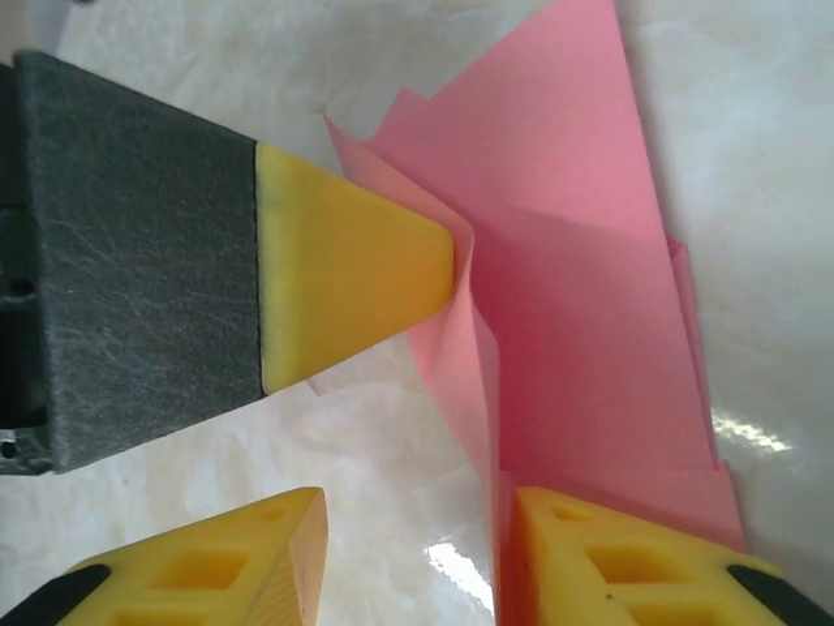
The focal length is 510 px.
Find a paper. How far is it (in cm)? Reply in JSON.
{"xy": [528, 149], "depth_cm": 11.6}
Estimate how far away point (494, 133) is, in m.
0.12
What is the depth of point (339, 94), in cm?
16.9
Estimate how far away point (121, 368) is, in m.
0.06
